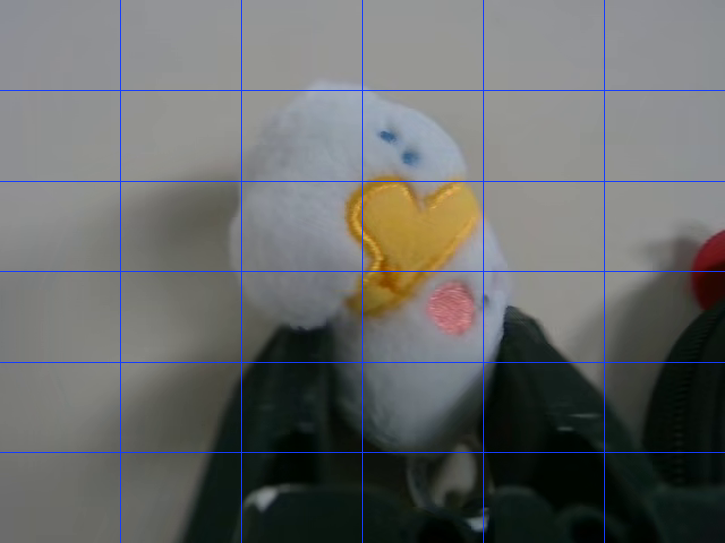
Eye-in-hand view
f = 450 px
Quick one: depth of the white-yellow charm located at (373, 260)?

7.3 cm

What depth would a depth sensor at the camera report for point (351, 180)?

7.6 cm

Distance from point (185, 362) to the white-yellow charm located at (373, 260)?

4.5 cm

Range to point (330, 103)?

8.2 cm

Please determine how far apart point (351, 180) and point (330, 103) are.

1.7 cm

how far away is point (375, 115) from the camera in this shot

8.3 cm

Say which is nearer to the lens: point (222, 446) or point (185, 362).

point (222, 446)

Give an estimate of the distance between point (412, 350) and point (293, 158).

3.8 cm

